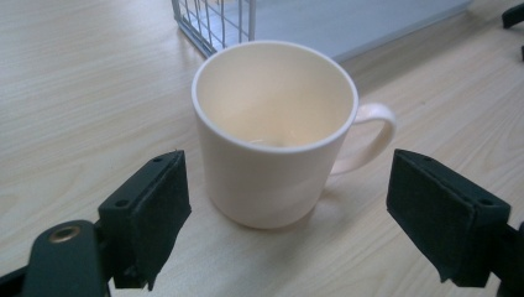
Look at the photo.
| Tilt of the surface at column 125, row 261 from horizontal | 46° |
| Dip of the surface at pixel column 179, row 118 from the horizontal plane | 0° |
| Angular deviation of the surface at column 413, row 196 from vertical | 0° |
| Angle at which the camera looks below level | 53° |
